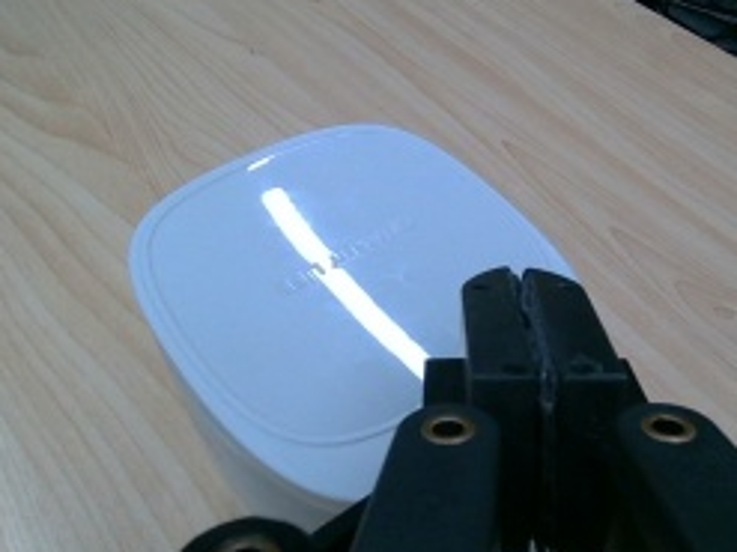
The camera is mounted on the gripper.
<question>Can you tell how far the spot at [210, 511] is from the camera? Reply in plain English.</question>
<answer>It's 21.6 cm away.</answer>
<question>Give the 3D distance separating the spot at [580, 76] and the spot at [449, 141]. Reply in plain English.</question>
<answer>10.4 cm</answer>
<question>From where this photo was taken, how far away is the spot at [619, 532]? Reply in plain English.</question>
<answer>The spot at [619, 532] sits about 6.9 cm away.</answer>
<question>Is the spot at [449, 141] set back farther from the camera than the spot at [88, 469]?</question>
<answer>yes</answer>
